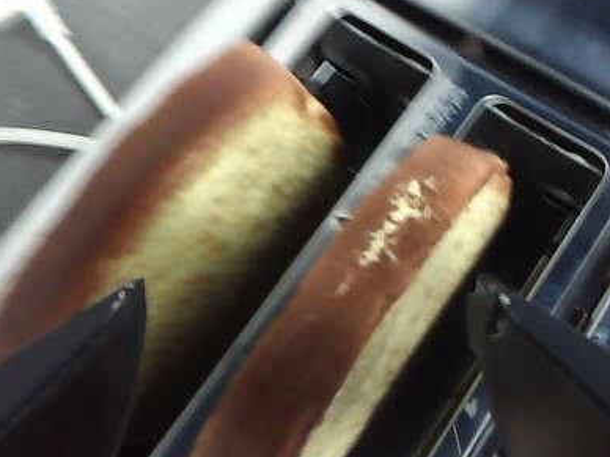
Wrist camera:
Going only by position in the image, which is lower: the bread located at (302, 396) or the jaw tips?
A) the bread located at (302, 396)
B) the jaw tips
A)
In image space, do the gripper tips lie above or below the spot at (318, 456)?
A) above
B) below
A)
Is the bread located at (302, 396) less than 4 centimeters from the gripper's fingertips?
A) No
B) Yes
B)
